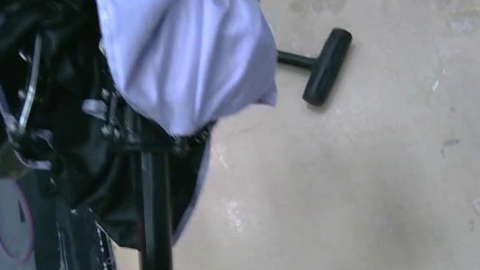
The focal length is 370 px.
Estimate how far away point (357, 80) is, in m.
0.35
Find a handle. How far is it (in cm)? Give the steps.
Pixel: (328, 64)
Edge pixels: (310, 103), (345, 30)
Span in pixels = √((345 - 310)² + (103 - 30)²) = 81 px
Physical span ≈ 7.5 cm
Distance = focal length × physical span / span in pixels = 370 × 7.5 / 81 = 34.3 cm
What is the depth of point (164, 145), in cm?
9.9
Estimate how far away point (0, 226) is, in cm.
50.8
